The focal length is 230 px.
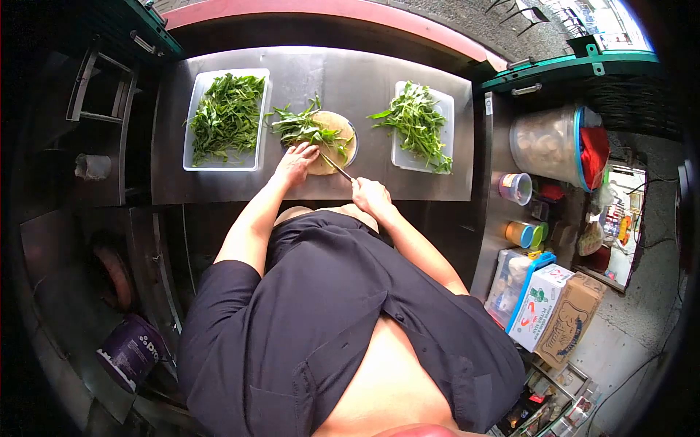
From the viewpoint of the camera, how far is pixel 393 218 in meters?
0.531

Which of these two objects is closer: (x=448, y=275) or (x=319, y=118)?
(x=448, y=275)

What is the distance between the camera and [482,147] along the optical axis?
2.914 feet

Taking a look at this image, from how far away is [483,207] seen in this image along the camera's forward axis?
943mm

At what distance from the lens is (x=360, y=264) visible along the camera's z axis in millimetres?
332

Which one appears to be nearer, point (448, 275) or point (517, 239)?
point (448, 275)

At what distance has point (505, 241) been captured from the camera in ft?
3.301

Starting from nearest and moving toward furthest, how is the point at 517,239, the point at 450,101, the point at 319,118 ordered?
the point at 319,118
the point at 450,101
the point at 517,239

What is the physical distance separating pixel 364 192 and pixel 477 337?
444mm

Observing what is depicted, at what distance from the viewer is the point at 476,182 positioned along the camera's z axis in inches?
37.86

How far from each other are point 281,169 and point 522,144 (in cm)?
105.0

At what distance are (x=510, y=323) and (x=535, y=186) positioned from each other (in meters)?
0.756

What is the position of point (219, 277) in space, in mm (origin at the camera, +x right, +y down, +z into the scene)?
(-191, 86, 275)

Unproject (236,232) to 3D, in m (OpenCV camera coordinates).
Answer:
(-0.213, 0.028, 0.373)

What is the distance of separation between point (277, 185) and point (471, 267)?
39.04 inches

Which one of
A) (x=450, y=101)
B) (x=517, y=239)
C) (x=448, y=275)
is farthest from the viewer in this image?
(x=517, y=239)

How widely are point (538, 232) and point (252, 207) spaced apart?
4.291 ft

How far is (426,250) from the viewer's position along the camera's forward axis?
1.604ft

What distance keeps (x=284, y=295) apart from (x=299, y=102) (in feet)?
2.173

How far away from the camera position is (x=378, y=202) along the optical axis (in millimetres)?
559

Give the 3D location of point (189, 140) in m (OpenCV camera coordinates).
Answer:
(-0.554, -0.264, 0.583)

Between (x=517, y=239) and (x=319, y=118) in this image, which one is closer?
(x=319, y=118)

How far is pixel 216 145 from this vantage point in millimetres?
632
